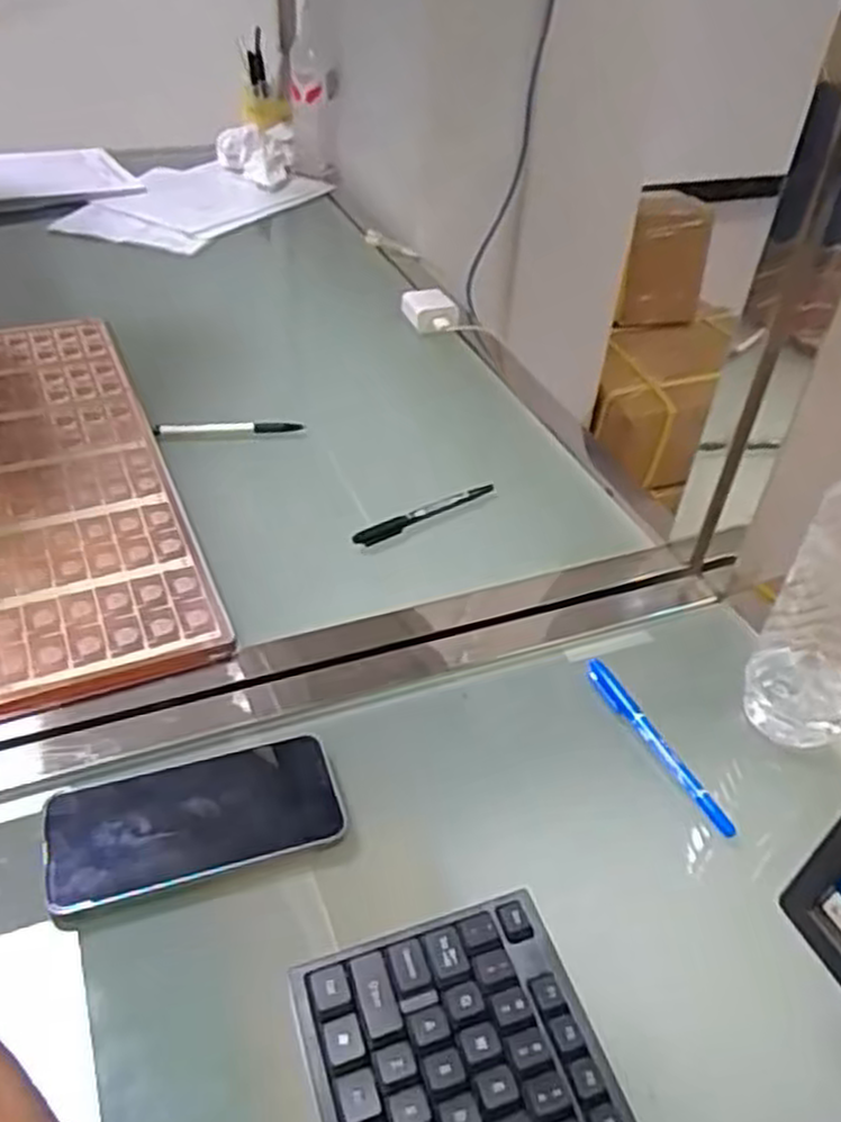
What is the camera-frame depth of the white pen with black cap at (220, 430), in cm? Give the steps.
Opposite edges: (153, 433), (304, 427)
Actual size across the view ≈ 13.9 cm
Size in the image = √((304 − 153)² + (433 − 427)²) = 151 px
Focal length ≈ 850 px
Distance = focal length × actual size / size in the image = 850 × 13.9 / 151 = 78.2 cm
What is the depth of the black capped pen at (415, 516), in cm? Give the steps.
Opposite edges: (353, 544), (493, 484)
Actual size across the view ≈ 12.6 cm
Size in the image = √((493 − 353)² + (544 − 484)²) = 152 px
Distance = focal length × actual size / size in the image = 850 × 12.6 / 152 = 70.5 cm
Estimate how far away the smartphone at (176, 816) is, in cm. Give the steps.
Opposite edges: (43, 862), (335, 782)
Actual size across the view ≈ 17.0 cm
Size in the image = √((335 − 43)² + (862 − 782)²) = 303 px
Distance = focal length × actual size / size in the image = 850 × 17.0 / 303 = 47.7 cm
